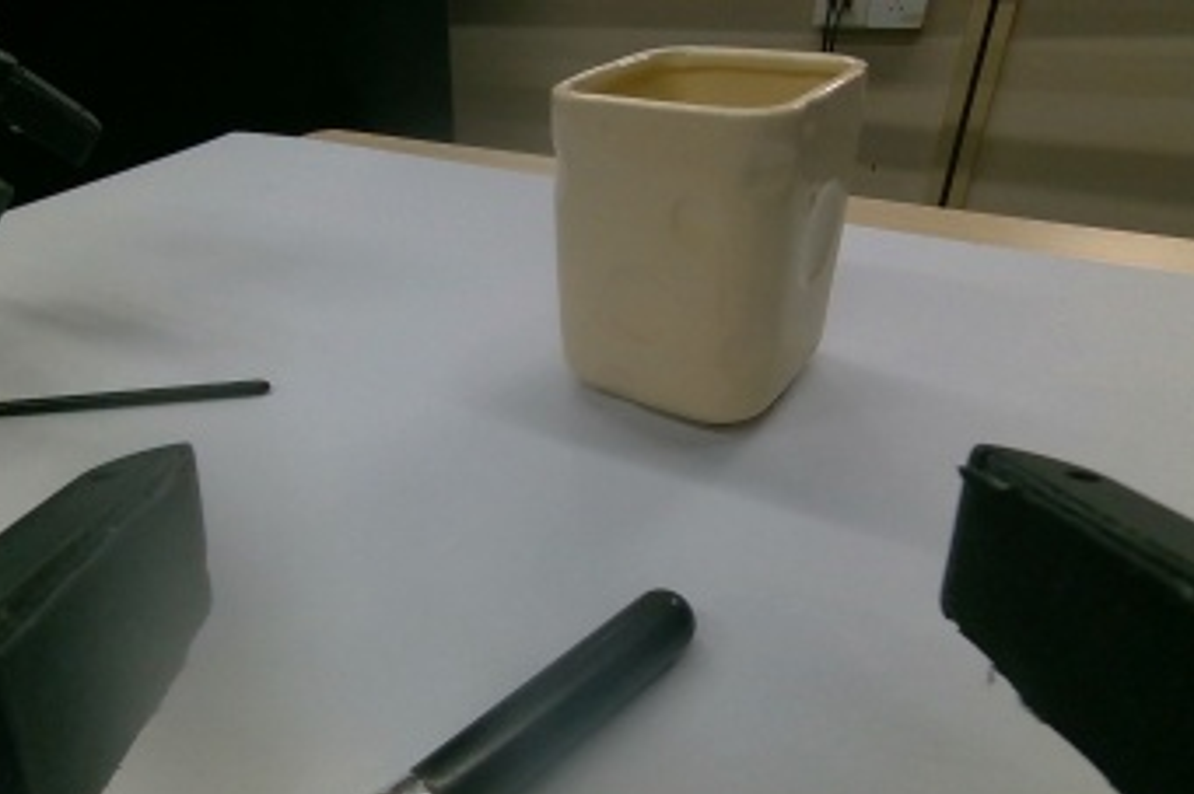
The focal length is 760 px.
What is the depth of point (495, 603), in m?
0.211
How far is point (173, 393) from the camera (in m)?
0.311
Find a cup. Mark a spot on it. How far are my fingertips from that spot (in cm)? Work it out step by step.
Where the fingertips would meet: pixel (563, 462), depth ≈ 11.2 cm
Cup: pixel (702, 131), depth ≈ 20.8 cm
Forward = object depth - fingertip depth = 20.8 - 11.2 = 9.6 cm
Right of the fingertips ≈ 4.6 cm
Down from the fingertips ≈ -8.5 cm
Straight-line distance = √(forward² + right² + down²) = √(9.6² + 4.6² + (-8.5)²) = 13.6 cm
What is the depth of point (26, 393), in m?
0.328
